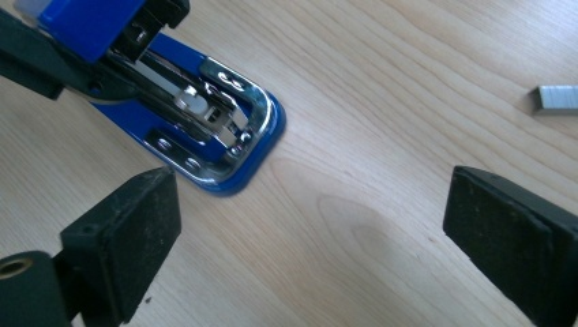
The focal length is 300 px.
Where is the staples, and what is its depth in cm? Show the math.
Position in the image: (555, 98)
Edge pixels: (553, 85), (553, 115)
Span in the image = 115 - 85 = 30 px
Real span ≈ 1.5 cm
Distance = focal length * real span / span in the image = 300 * 1.5 / 30 = 15.0 cm
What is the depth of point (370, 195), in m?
0.143
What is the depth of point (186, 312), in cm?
13.3
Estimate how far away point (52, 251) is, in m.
0.144
